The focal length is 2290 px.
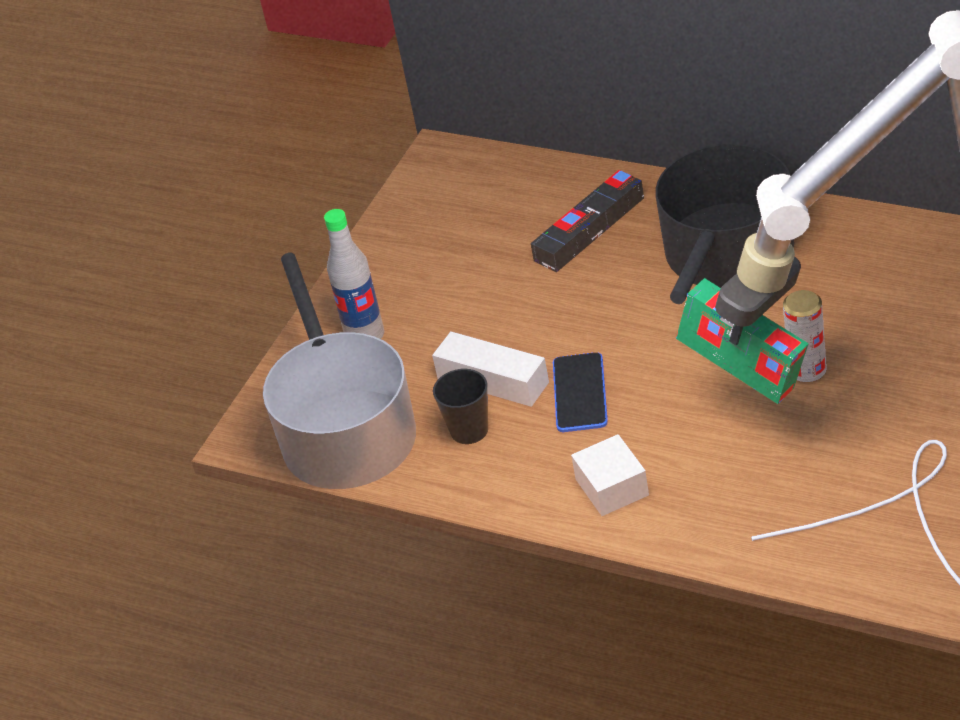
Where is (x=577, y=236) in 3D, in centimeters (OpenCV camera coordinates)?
(14.7, -18.6, 345.9)

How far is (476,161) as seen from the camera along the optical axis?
12.082 feet

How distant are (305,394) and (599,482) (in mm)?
491

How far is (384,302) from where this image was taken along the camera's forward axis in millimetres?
3468

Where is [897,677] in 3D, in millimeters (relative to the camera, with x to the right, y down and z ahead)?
(706, 537, 3877)

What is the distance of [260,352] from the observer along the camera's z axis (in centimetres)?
471.9

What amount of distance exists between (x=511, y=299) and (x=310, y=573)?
3.356ft

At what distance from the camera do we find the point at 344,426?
10.765ft

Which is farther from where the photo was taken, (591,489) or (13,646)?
(13,646)

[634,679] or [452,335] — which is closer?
[452,335]

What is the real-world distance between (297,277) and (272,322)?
4.796 ft

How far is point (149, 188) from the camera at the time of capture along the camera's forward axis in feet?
16.99

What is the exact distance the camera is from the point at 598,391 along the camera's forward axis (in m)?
3.25

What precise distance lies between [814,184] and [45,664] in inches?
77.79

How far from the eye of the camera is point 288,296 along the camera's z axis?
4.83 metres

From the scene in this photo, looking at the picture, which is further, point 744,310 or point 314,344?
point 314,344

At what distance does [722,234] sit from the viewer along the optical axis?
329.7 centimetres
